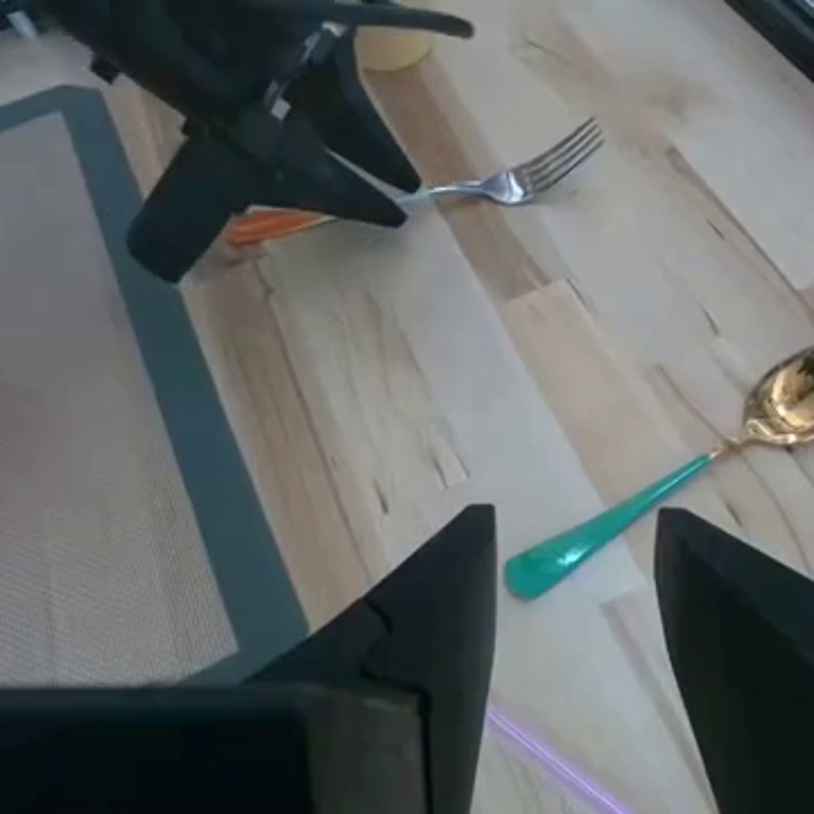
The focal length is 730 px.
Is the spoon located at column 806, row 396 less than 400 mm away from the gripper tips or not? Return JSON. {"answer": true}
